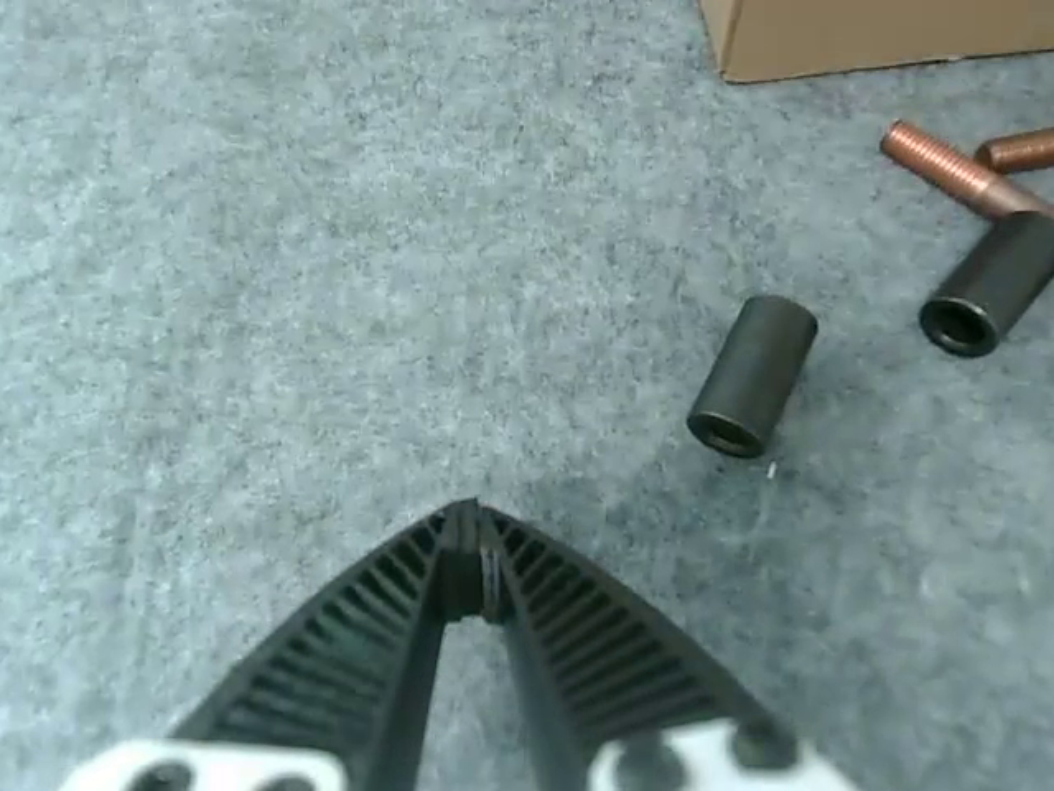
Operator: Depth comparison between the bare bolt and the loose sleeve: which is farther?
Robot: The bare bolt is the farther one.
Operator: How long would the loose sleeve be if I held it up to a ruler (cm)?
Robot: About 3.7 cm.
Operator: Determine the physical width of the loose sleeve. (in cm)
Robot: Something like 1.7 cm.
